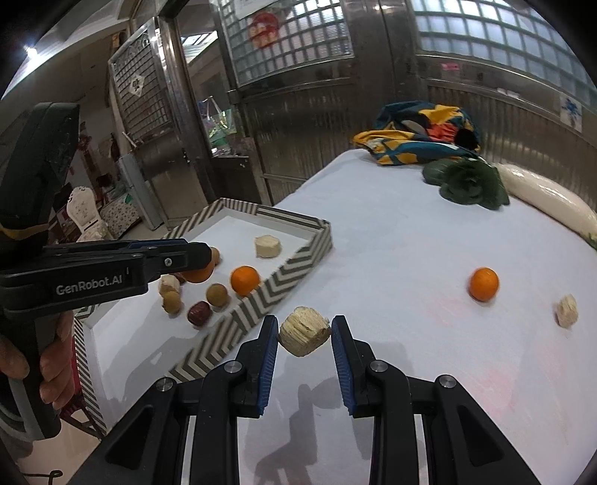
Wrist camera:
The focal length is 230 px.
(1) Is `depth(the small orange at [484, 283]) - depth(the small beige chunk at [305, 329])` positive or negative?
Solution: positive
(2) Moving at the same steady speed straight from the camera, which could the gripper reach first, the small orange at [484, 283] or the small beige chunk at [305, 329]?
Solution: the small beige chunk
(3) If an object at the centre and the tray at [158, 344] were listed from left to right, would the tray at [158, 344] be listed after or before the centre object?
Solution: before
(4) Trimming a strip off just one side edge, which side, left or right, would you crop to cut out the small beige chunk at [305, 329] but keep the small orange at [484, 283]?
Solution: left
